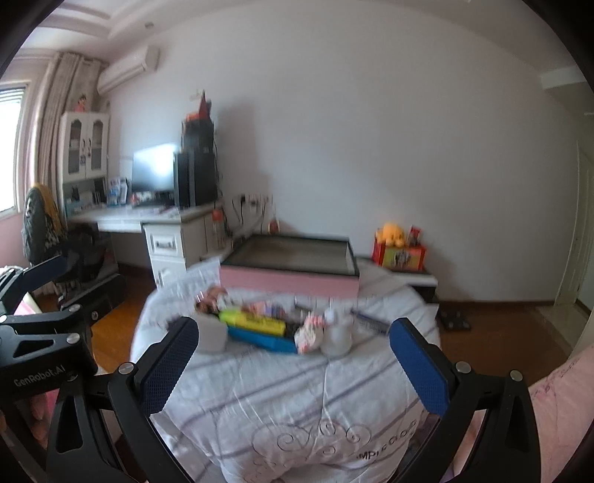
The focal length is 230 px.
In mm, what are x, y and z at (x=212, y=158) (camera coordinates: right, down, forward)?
(-540, -647, 1386)

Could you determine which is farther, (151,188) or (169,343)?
(151,188)

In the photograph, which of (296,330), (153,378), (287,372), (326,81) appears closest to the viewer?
(153,378)

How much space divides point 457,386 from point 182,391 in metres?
0.269

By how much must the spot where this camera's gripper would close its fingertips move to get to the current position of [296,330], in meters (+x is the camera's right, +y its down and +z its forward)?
(0.005, 0.074, 0.193)

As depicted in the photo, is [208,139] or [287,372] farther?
[208,139]

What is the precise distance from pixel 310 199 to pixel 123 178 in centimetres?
176.9

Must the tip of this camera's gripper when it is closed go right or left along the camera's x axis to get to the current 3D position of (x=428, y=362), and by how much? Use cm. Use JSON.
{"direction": "right", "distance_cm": 4.9}

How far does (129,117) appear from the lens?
1463 mm

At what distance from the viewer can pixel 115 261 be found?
6.391 feet

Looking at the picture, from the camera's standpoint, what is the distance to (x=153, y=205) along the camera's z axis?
142.9 cm

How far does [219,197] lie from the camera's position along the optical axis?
1.577m

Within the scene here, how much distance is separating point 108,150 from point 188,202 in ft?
4.893

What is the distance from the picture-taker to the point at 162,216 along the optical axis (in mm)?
1108

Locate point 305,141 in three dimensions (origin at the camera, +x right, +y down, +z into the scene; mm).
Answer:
(86, -742, 1371)

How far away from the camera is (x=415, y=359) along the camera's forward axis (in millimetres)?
76

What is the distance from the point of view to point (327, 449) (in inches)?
6.50

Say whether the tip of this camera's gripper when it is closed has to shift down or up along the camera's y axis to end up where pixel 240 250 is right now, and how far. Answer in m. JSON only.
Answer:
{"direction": "up", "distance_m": 0.048}

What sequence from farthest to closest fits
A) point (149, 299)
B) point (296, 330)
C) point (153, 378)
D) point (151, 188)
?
point (151, 188), point (149, 299), point (296, 330), point (153, 378)

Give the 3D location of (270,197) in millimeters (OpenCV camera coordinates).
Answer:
(-150, -390, 1526)

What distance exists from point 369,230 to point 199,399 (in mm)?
1472

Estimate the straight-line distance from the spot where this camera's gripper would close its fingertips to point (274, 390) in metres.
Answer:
0.158

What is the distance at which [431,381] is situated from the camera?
0.204 feet

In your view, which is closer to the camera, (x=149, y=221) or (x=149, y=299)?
(x=149, y=299)

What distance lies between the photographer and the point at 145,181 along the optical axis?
146.1 cm

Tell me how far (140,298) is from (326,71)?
222.1 cm

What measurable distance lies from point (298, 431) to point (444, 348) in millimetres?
1441
